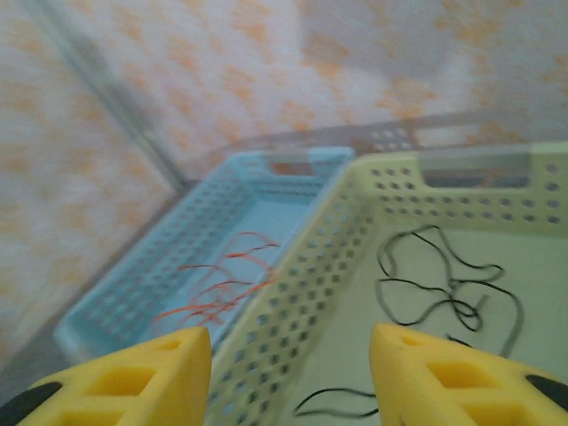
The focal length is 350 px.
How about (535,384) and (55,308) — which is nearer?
(535,384)

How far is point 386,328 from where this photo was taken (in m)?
0.085

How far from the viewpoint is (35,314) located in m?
0.559

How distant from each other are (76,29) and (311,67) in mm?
431

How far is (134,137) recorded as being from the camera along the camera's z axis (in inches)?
25.64

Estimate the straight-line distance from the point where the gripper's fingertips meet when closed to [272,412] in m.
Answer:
0.203

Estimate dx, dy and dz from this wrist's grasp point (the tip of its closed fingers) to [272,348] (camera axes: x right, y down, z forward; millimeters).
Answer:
(-11, 69, 166)

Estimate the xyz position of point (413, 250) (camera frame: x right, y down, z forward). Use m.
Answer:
(0.116, 0.037, 0.320)

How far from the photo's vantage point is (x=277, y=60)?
39.5 centimetres

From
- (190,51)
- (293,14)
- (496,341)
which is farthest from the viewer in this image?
(190,51)

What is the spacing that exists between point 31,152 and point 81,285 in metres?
0.237

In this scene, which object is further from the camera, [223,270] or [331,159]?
[223,270]

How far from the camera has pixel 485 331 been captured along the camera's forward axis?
23.9 cm

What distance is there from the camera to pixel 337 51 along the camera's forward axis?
34.8 cm

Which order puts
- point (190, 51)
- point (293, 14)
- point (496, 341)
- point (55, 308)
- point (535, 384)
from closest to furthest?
1. point (535, 384)
2. point (496, 341)
3. point (293, 14)
4. point (190, 51)
5. point (55, 308)

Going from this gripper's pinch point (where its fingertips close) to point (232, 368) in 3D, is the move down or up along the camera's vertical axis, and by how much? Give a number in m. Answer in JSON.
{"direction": "down", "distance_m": 0.072}

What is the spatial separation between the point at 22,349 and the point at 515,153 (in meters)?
0.708

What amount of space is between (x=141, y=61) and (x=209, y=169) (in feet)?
0.688

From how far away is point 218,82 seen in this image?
473 mm

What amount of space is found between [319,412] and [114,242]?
0.532 meters

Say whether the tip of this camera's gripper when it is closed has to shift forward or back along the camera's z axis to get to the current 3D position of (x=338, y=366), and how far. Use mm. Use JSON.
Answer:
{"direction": "forward", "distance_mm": 177}

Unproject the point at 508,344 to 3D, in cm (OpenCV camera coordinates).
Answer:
(14.6, 8.9, 22.7)

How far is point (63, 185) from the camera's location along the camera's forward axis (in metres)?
0.578

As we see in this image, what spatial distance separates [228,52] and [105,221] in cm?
39.5

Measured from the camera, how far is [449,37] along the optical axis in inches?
11.23

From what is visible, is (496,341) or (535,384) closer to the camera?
(535,384)

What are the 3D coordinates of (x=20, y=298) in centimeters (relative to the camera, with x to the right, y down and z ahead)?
(-42.2, 14.0, 54.4)
